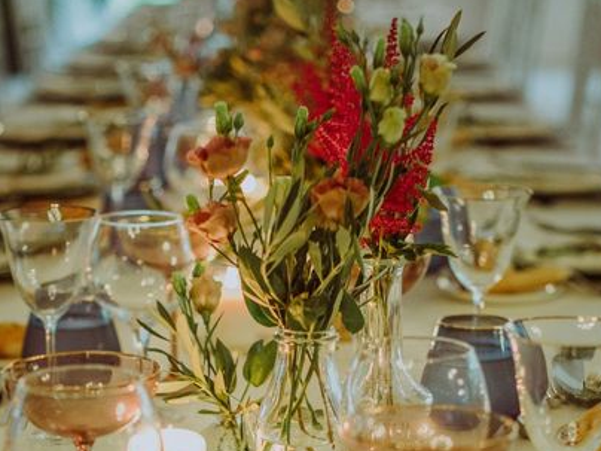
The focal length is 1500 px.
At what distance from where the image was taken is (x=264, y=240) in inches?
43.2

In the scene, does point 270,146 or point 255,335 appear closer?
point 270,146

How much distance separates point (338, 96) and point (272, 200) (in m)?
0.10

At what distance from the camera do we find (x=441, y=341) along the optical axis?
3.51ft

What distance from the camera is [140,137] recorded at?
226cm

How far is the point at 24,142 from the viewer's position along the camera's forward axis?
317 cm

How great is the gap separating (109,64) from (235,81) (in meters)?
1.85

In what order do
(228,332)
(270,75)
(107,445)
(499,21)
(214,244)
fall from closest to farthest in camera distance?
(107,445) → (214,244) → (228,332) → (270,75) → (499,21)

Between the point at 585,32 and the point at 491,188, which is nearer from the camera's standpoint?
the point at 491,188

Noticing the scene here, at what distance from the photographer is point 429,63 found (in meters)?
1.03

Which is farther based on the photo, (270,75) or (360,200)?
(270,75)

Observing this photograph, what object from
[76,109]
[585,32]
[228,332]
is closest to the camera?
[228,332]

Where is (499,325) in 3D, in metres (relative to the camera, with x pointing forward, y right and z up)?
(1.38, 0.18, -0.09)

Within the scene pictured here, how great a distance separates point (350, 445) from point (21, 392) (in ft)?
0.67

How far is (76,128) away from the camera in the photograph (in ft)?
10.8

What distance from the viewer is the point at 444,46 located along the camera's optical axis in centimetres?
113

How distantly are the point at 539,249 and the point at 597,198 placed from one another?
22.1 inches

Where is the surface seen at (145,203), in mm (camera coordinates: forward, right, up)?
(2357, -244, 35)

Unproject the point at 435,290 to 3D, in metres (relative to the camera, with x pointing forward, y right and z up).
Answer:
(1.97, 0.18, -0.09)

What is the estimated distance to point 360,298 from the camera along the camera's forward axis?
1325 mm

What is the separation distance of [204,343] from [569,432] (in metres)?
0.32

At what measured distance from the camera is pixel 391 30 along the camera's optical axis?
43.9 inches

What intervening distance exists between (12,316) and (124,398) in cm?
98
